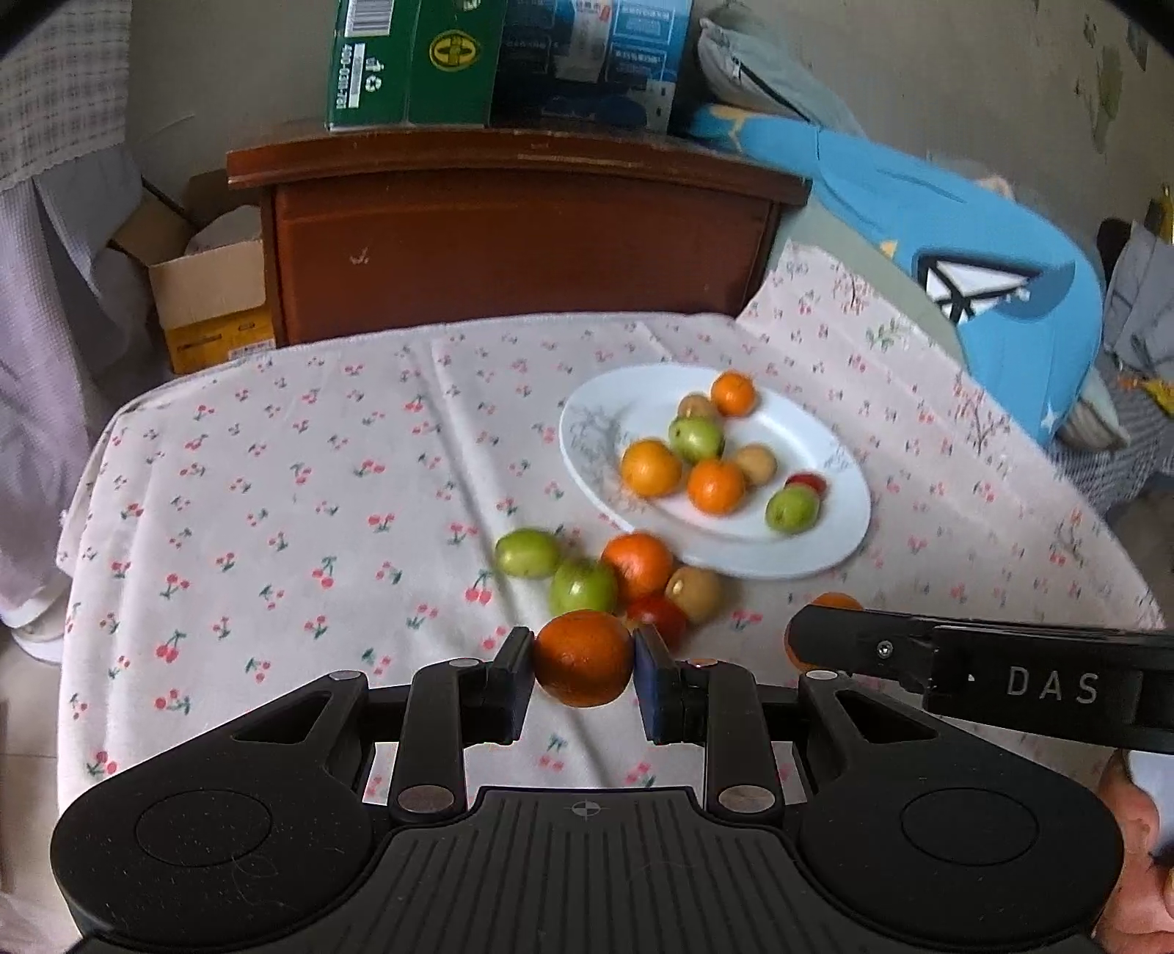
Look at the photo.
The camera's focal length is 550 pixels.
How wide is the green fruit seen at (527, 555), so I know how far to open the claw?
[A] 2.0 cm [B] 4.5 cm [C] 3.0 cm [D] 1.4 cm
C

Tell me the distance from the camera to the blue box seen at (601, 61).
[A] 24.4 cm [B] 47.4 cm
B

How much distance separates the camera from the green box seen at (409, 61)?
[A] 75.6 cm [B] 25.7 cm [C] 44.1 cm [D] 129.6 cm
B

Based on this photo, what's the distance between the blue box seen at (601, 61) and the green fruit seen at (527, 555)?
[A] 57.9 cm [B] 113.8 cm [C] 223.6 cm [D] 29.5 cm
A

